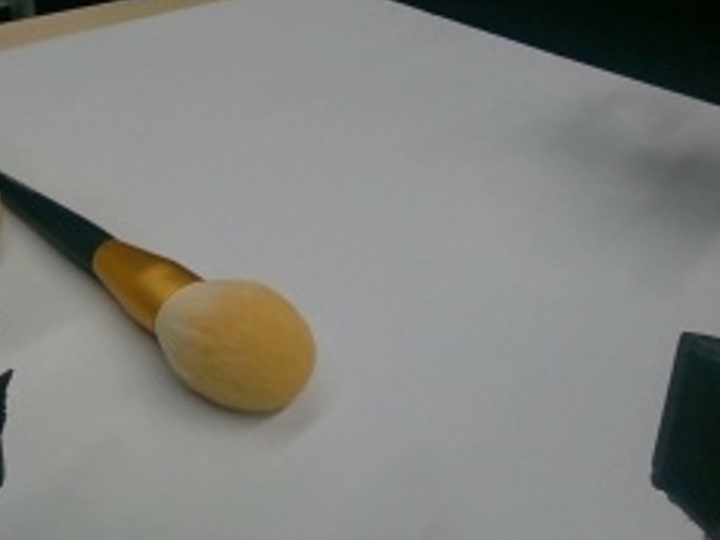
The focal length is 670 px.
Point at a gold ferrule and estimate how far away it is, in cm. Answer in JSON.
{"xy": [141, 274], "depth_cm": 24.9}
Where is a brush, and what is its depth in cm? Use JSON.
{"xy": [231, 333], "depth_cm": 21.6}
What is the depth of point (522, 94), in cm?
49.7
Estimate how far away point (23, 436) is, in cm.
21.3
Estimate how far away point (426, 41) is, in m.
0.57
